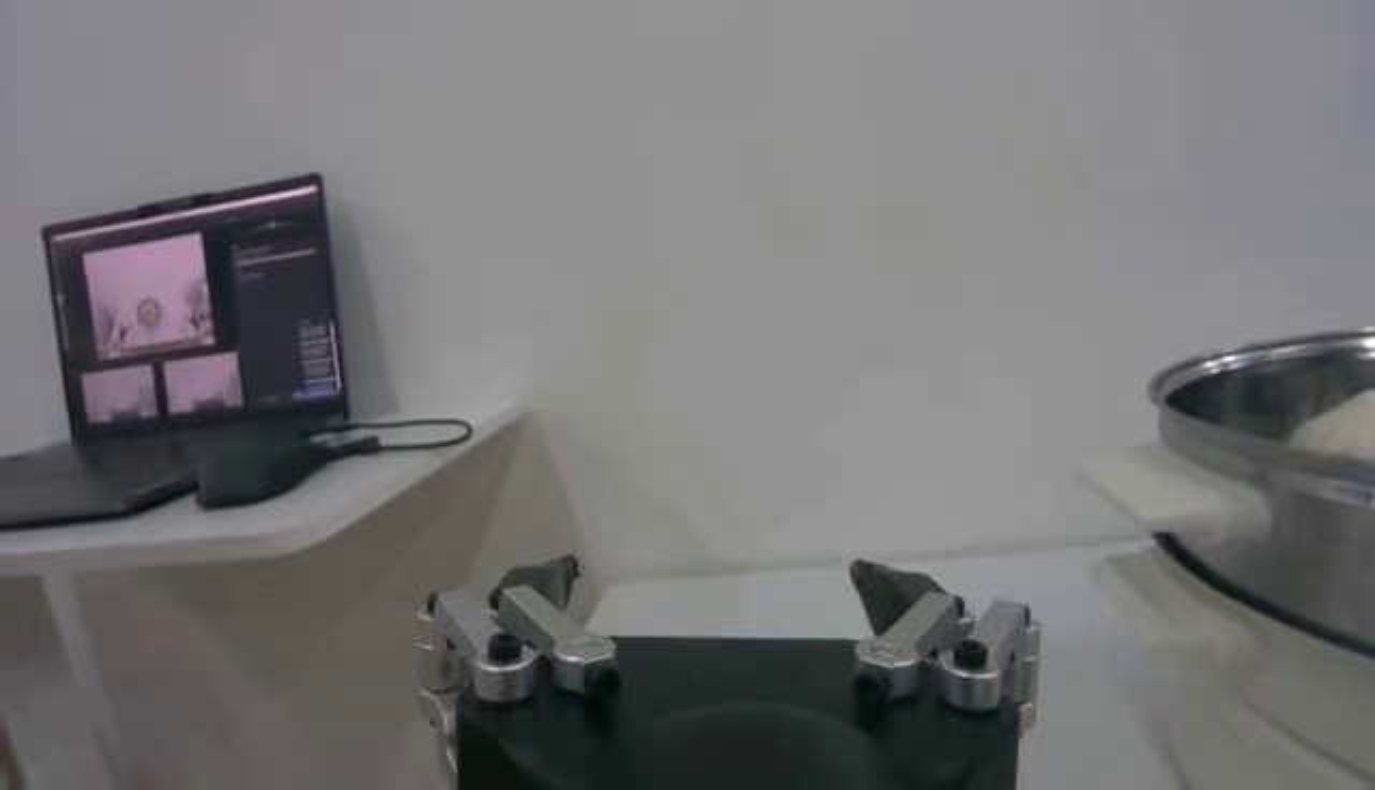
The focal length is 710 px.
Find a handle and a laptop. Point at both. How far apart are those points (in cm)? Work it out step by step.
Handle: pixel (1191, 503), depth: about 28.9 cm
Laptop: pixel (187, 278), depth: about 75.8 cm
Offset across the image: about 77.2 cm
Depth offset = 75.8 - 28.9 = 46.9 cm
Distance = sqrt(offset across the image^2 + depth offset^2) = sqrt(77.2^2 + 46.9^2) = 90.3 cm
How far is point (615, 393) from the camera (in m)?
0.73
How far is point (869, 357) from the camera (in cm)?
68.1
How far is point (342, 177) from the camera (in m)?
0.75
